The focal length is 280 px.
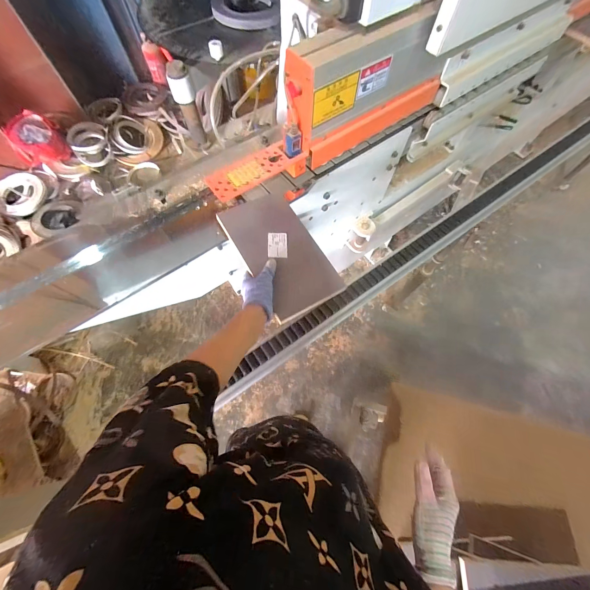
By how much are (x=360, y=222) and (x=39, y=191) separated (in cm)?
228.3

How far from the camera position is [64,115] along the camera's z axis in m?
1.831

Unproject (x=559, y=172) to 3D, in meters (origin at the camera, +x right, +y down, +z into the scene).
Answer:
(1.489, -0.689, 1.556)

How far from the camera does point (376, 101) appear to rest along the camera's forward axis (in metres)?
0.626

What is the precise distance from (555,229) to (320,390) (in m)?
1.622

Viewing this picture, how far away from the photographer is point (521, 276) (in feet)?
5.023

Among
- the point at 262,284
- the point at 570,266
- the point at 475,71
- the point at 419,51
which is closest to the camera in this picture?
the point at 262,284

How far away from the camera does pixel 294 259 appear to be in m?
0.568

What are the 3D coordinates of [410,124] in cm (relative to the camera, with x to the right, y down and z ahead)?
(32.7, -48.2, 78.3)

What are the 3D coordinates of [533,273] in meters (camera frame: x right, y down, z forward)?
(1.292, -0.117, 1.500)

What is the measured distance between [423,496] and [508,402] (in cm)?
118.8

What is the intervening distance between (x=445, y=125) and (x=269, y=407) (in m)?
1.296

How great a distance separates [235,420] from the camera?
4.313ft

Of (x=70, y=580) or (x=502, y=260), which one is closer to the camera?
(x=70, y=580)

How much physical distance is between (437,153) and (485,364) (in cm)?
100.7

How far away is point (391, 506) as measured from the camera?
1.976ft

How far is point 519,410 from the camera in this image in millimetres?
1238

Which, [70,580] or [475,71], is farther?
[475,71]

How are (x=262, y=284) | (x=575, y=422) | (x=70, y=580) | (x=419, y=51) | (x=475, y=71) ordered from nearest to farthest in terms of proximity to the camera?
(x=70, y=580) < (x=262, y=284) < (x=419, y=51) < (x=475, y=71) < (x=575, y=422)

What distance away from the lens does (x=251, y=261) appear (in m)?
0.561

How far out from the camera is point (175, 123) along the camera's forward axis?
197.2 centimetres

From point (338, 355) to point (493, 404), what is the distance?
0.738 meters

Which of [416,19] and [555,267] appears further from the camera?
[555,267]
